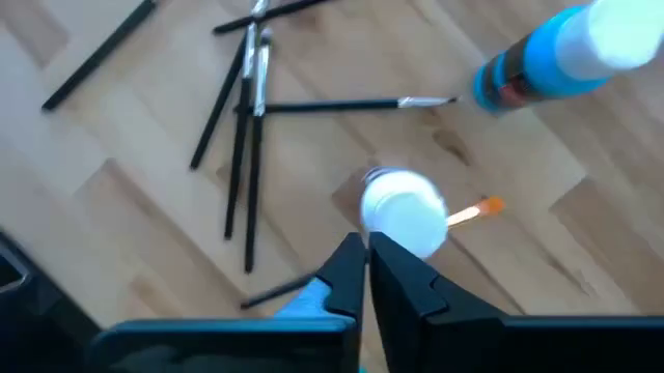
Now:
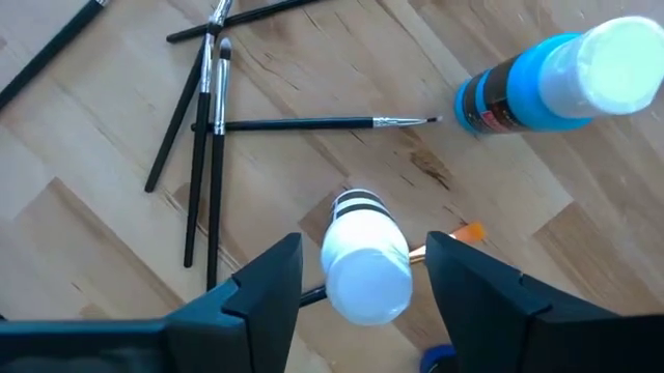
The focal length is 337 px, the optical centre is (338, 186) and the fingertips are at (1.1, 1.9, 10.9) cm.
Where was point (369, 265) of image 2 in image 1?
[409, 206]
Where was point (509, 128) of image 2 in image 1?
[526, 100]
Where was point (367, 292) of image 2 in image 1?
[410, 227]
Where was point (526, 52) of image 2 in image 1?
[539, 27]
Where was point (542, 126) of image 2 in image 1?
[558, 93]
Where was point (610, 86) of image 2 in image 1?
[617, 46]
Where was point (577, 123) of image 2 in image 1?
[591, 86]
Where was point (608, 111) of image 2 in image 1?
[618, 68]
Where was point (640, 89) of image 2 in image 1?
[643, 46]
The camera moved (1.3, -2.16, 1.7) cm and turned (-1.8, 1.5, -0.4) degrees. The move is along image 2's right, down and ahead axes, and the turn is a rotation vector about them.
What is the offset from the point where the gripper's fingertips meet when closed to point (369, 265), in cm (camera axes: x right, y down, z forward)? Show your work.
Match in image 1: (409, 206)
Lens distortion: small
Without the rotation = (409, 206) rotated by (1.8, -1.5, 0.4) degrees = (400, 196)
Shift in y = 196 - 265 = -69 px
Pixels from centre = 196 - 186 = 10 px
Depth = (focal length * move down - pixels from centre * move ahead) / shift = (337 * (-2.16) - 10 * 1.7) / (-69) = (-727.92 - 17) / (-69) = -744.92 / (-69) = 10.8 cm
Right of the camera = (x - centre x) * depth / focal length = (369 - 338) * 10.8 / 337 = 1.0 cm
Down from the camera = (y - centre y) * depth / focal length = (265 - 186) * 10.8 / 337 = 2.5 cm
From the fingertips = (right, down, depth) - fingertips = (1.0, 2.5, 10.8) - (1.1, 1.9, 10.9) = (-0.1, 0.6, -0.1) cm
Between the fingers? yes
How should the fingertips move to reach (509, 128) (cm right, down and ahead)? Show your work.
Match in image 1: (526, 100)
Lens distortion: small
Without the rotation = (526, 100) rotated by (1.8, -1.5, 0.4) degrees = (517, 91)
Shift in y = 91 - 128 = -37 px
Pixels from centre = 91 - 186 = -95 px
Depth = (focal length * move down - pixels from centre * move ahead) / shift = (337 * (-2.16) - (-95) * 1.7) / (-37) = (-727.92 - (-161.5)) / (-37) = -566.42 / (-37) = 15.3 cm
Right of the camera = (x - centre x) * depth / focal length = (509 - 338) * 15.3 / 337 = 7.8 cm
Down from the camera = (y - centre y) * depth / focal length = (128 - 186) * 15.3 / 337 = -2.6 cm
From the fingertips = (right, down, depth) - fingertips = (7.8, -2.6, 15.3) - (1.1, 1.9, 10.9) = (6.7, -4.5, 4.4) cm
Between the fingers? no
